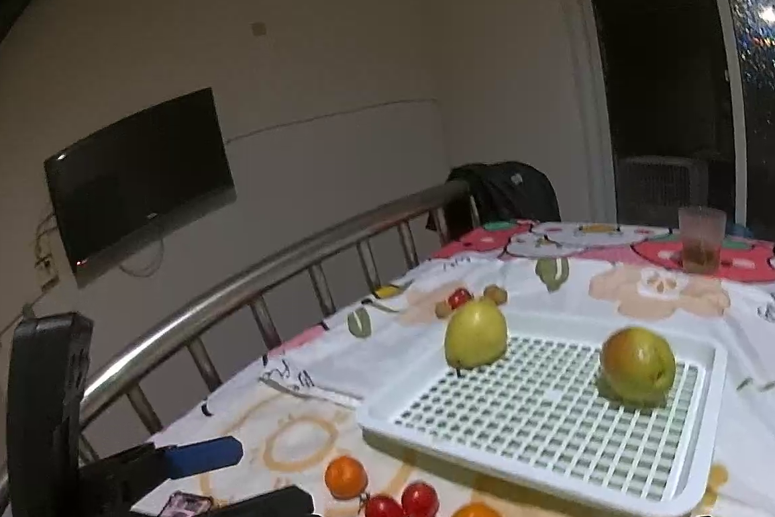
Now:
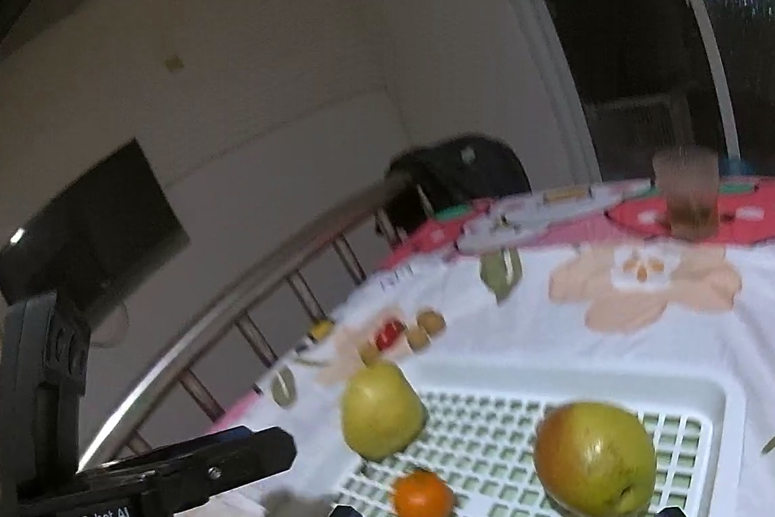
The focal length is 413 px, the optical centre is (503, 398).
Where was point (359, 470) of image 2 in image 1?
[451, 374]
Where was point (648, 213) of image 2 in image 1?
[666, 252]
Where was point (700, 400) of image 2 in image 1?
[698, 354]
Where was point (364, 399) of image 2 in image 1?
[471, 317]
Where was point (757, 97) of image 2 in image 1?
[770, 174]
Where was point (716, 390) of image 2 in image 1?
[710, 348]
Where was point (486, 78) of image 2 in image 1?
[533, 114]
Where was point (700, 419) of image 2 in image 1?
[698, 366]
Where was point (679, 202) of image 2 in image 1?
[692, 244]
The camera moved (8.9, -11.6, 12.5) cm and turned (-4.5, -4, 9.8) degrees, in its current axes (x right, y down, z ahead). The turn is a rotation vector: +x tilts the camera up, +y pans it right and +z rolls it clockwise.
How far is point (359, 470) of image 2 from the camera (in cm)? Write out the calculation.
In image 1: (451, 374)
Lens distortion: small
With the camera's turn undone = (451, 374) rotated by (4.5, 4, -9.8) degrees = (474, 348)
Disparity in y = 348 - 470 = -122 px
Pixels from centre = 348 - 398 = -50 px
Depth = (focal length * move down - pixels from centre * move ahead) / disparity = (413 * (-11.6) - (-50) * 12.5) / (-122) = (-4790.8 - (-625)) / (-122) = -4165.8 / (-122) = 34.1 cm
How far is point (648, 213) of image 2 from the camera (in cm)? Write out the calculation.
In image 1: (666, 252)
Lens distortion: too large to triangulate
Depth ~ 56.4 cm
